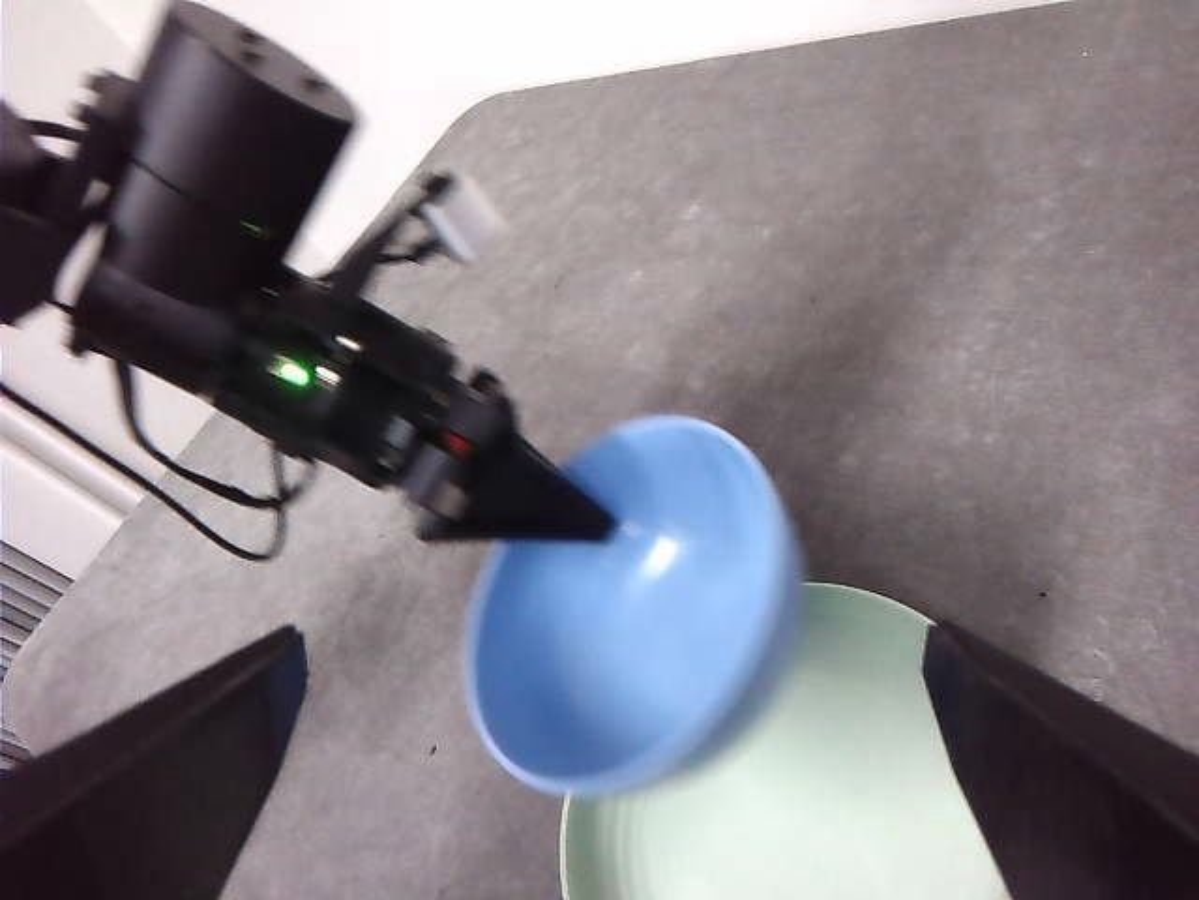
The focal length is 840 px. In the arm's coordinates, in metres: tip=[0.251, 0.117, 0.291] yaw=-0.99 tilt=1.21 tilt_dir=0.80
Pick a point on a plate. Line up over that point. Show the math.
Plate: at (842, 788)
Spot straight below the gripper: below the picture
Offset right in the picture ≈ -0.033 m
Offset up in the picture ≈ 0.083 m
Picture right, in the arm's axes = (cos(yaw), sin(yaw)) = (cos(-0.99), sin(-0.99)) = (0.549, -0.836)
Picture up, in the arm's axes = (-sin(yaw), cos(yaw)) = (0.836, 0.549)
Move = offset right × picture right + offset up × picture up = -0.033 × (0.549, -0.836) + 0.083 × (0.836, 0.549) = (0.051, 0.073) m
Goal = tip + move = (0.251, 0.117) + (0.051, 0.073) = (0.302, 0.190) m
Distance to move = √(0.051² + 0.073²) = 0.089 m
Lined up to begin with (within 0.02 m)? 0.089 ≥ 0.02, so no
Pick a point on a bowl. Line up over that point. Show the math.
Bowl: at (628, 602)
Spot straight below the gripper: below the picture
Offset right in the picture ≈ -0.086 m
Offset up in the picture ≈ 0.138 m
Picture right, in the arm's axes = (cos(yaw), sin(yaw)) = (cos(-0.99), sin(-0.99)) = (0.549, -0.836)
Picture up, in the arm's axes = (-sin(yaw), cos(yaw)) = (0.836, 0.549)
Move = offset right × picture right + offset up × picture up = -0.086 × (0.549, -0.836) + 0.138 × (0.836, 0.549) = (0.068, 0.148) m
Goal = tip + move = (0.251, 0.117) + (0.068, 0.148) = (0.319, 0.265) m
Distance to move = √(0.068² + 0.148²) = 0.163 m
Lined up to begin with (within 0.02 m)? 0.163 ≥ 0.02, so no
